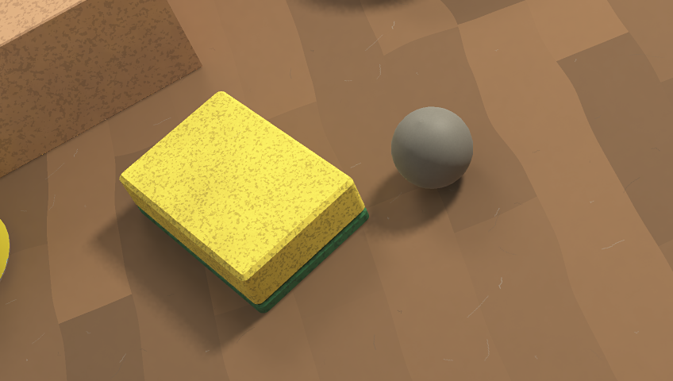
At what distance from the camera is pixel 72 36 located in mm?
631

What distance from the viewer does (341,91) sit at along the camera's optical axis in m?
0.630

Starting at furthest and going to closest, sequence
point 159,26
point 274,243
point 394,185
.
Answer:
point 159,26 > point 394,185 > point 274,243

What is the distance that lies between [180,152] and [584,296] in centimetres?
20.0

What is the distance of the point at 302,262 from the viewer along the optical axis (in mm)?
556

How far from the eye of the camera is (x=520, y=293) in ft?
1.715

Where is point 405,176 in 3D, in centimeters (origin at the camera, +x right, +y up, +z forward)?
(3.0, 0.6, 55.9)

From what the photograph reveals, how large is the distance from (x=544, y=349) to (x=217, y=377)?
13.8 cm

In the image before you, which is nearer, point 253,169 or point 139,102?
point 253,169

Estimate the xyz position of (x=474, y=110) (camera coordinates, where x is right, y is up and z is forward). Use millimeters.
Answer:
(64, 37, 595)

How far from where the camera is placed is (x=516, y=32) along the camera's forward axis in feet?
2.032

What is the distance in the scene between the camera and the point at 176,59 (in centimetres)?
66.5

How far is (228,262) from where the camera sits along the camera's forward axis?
1.786 feet

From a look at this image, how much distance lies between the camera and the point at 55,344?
58.3 cm

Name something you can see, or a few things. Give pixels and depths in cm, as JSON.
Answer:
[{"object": "sponge", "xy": [245, 199], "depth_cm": 56.5}]

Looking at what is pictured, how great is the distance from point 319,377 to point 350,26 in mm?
209

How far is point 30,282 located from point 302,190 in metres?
0.149

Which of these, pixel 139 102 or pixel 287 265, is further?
pixel 139 102
